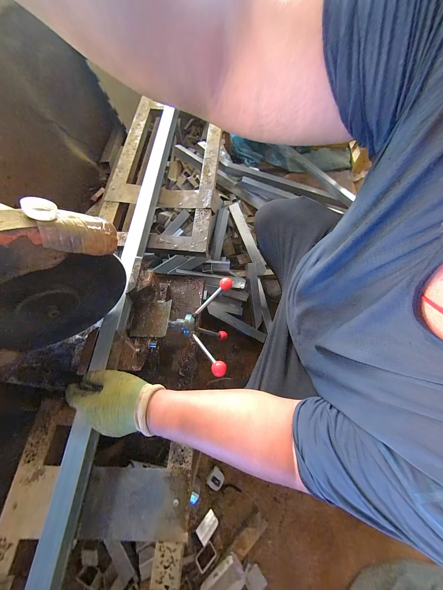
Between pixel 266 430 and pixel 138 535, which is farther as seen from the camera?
pixel 138 535

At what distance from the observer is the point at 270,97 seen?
0.19 meters

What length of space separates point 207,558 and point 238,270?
3.387 ft

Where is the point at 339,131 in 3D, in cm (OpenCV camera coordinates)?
(11.8, -16.3, 20.1)

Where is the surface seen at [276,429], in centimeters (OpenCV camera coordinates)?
(8.1, 19.9, 29.0)

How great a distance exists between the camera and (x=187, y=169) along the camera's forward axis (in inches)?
45.62

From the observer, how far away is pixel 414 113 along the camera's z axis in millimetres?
163

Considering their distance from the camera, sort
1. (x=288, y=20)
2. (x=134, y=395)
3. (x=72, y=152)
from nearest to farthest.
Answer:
(x=288, y=20) → (x=134, y=395) → (x=72, y=152)

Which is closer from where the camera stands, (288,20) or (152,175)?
(288,20)

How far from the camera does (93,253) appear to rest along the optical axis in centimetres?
30.0

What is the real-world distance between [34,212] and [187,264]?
0.62m

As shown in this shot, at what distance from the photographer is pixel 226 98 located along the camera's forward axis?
207 mm

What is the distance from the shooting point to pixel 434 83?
0.15 m

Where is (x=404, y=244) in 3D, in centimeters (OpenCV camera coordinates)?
(18.2, -4.9, 19.8)

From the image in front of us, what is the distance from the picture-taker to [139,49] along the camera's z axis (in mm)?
201

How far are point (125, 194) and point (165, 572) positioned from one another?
895mm

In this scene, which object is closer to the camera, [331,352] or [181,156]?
[331,352]

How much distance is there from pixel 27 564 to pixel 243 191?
1.30 meters

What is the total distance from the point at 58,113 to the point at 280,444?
144.6 centimetres

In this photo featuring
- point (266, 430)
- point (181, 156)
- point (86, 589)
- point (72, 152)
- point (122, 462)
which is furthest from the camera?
point (181, 156)

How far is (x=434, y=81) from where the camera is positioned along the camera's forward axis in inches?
5.71

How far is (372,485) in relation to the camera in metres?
0.20

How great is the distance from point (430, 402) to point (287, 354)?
0.919ft
